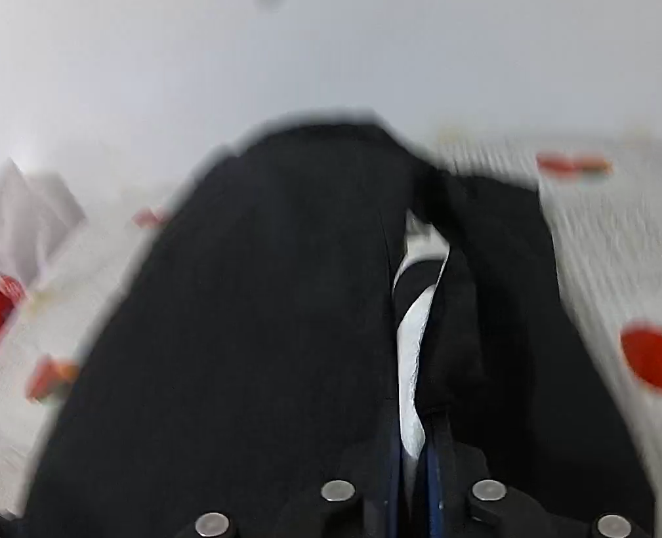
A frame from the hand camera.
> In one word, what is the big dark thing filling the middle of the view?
Fabric
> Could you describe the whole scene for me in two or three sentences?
A large black cloth item is spread out in the middle, with a narrow opening where something white with a black patch shows through. It rests on a whitish surface dotted with red and orange shapes, with a plain pale area behind it. Dark gripper parts with round silver fasteners stick up from the bottom edge.
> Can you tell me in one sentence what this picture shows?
A piece of black fabric, apparently a garment, lies on a pale surface with red patterns, with gripper parts at the bottom edge of the view.
> What is the distance between the camera and the black garment at [247, 359]? Use a full sentence.
The distance between the camera and the black garment at [247, 359] comes out to 0.190 m.
> Find the depth of pixel [315, 506]. Use a full sentence.
Pixel [315, 506] sits 0.071 m from the camera.
